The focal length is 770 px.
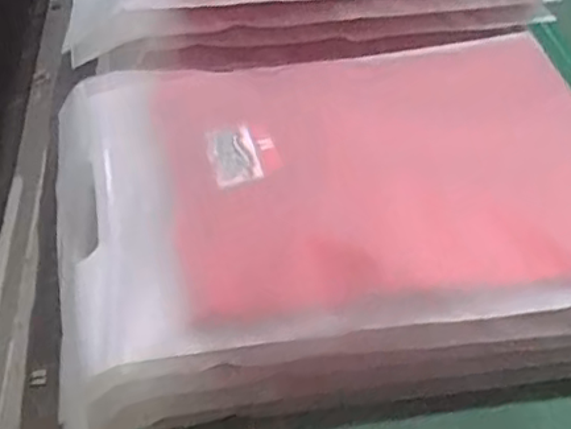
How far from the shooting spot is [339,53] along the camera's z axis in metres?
0.583

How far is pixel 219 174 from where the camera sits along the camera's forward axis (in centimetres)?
44.2

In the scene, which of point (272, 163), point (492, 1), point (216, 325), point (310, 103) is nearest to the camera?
point (216, 325)

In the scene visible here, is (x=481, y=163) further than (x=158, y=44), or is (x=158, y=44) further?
(x=158, y=44)

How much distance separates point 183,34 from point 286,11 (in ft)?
0.252

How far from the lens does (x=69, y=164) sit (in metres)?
0.496

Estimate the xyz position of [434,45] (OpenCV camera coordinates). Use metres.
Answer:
(0.116, -0.132, 0.597)

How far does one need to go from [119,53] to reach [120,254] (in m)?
0.178

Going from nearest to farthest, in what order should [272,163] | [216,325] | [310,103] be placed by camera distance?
[216,325]
[272,163]
[310,103]

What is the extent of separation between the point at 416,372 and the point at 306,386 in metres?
0.060

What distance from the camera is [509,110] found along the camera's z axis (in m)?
0.490

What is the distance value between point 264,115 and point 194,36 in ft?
0.333

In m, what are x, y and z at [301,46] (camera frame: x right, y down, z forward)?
(0.012, -0.126, 0.573)

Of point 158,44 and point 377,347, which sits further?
point 158,44

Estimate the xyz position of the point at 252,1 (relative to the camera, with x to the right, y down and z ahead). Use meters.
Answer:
(-0.024, -0.152, 0.542)

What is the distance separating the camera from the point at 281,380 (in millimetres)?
411

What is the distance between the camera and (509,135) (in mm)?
474

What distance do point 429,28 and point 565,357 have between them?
0.272 meters

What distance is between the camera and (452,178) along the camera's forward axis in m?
0.454

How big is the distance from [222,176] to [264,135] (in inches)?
1.70

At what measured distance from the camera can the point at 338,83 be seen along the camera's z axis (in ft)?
1.719

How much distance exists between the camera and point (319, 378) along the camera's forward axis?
0.415 m

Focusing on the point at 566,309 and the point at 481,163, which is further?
the point at 481,163
